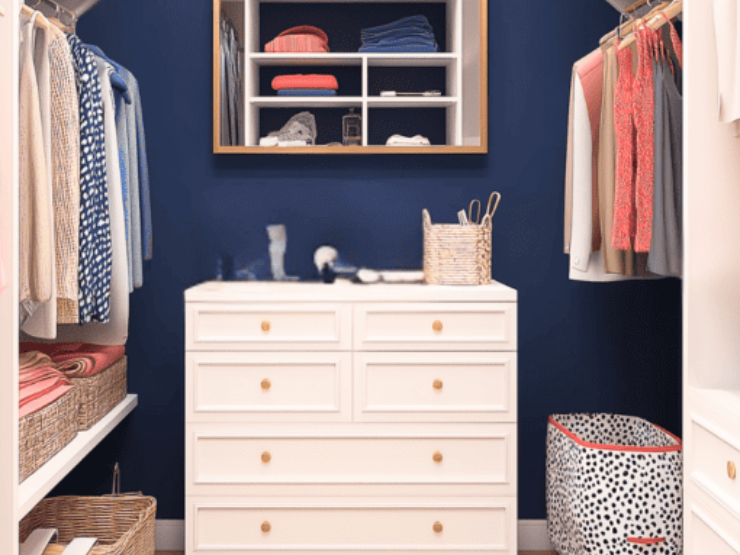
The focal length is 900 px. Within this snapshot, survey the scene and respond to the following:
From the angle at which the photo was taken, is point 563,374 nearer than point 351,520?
No

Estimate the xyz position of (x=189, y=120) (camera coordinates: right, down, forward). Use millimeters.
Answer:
(-661, -574, 3227)

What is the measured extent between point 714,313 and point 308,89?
1.65 metres

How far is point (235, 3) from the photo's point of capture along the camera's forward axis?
316 centimetres

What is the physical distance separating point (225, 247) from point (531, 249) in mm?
1114

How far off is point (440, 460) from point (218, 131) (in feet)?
4.47

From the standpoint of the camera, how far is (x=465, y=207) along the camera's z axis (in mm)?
3280

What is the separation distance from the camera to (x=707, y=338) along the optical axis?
2059mm

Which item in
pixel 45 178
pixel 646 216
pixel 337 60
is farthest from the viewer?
pixel 337 60

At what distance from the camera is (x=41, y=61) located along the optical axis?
7.29 feet

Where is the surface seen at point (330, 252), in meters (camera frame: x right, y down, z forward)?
(-0.14, -0.09, 3.17)

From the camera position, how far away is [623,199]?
8.53 feet

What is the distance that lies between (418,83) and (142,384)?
148 centimetres

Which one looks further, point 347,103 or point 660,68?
point 347,103

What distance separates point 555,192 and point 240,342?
51.0 inches

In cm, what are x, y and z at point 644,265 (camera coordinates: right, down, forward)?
(83, -4, 274)

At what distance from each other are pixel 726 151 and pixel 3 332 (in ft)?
5.46

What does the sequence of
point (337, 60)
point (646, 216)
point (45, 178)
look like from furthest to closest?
point (337, 60)
point (646, 216)
point (45, 178)

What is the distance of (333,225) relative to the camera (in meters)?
3.27

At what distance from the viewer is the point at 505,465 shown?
9.21 ft

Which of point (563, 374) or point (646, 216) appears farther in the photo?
point (563, 374)

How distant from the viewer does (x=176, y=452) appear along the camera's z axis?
10.7 ft

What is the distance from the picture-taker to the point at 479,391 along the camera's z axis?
2.80 meters
